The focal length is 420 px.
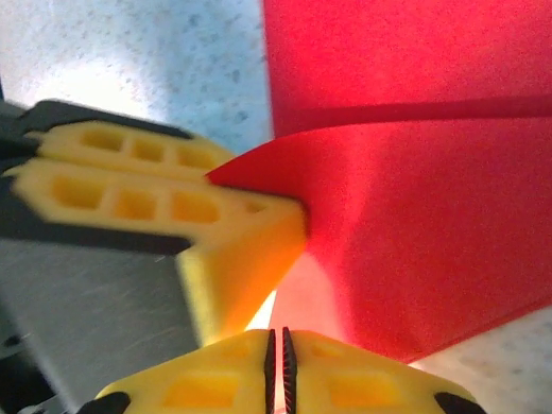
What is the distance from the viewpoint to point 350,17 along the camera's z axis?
0.276 feet

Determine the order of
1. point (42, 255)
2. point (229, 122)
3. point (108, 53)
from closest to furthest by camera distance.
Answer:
point (42, 255), point (229, 122), point (108, 53)

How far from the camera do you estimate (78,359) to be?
0.271ft

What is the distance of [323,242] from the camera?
0.333 ft

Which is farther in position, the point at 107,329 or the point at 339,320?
the point at 339,320

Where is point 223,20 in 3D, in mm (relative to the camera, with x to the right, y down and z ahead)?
(-15, -55, 120)

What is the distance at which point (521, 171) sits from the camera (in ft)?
0.213

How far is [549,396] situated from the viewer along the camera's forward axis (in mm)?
71

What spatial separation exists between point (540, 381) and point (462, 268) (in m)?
0.022

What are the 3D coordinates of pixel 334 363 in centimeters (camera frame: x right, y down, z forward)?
(1.0, 2.7, 7.3)

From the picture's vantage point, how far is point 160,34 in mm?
152

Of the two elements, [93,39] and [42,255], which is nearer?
[42,255]

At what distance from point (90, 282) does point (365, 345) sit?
63 millimetres

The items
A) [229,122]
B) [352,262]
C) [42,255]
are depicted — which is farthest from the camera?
[229,122]

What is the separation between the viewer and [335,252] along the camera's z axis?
0.325 feet

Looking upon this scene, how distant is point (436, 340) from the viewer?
0.084 m

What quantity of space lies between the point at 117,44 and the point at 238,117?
10.1 centimetres

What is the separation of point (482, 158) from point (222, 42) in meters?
0.085

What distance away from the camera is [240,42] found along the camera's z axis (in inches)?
4.56

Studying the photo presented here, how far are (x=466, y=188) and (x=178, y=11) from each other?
0.114 meters

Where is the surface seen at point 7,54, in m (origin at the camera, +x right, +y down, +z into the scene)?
(-0.293, -0.166, 0.443)

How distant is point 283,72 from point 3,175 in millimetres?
66

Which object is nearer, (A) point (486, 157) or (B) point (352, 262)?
(A) point (486, 157)
